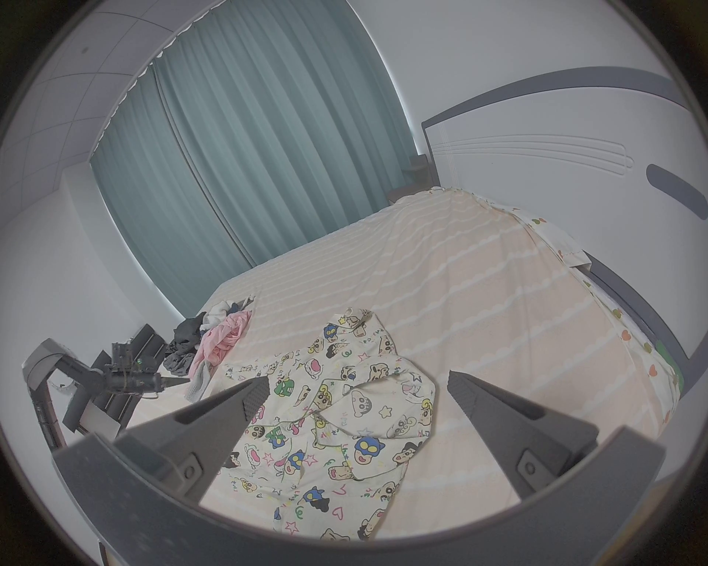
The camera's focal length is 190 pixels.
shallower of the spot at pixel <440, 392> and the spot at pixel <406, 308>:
spot at pixel <440, 392>
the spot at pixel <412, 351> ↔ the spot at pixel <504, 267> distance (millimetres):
255
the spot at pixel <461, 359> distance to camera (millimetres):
280
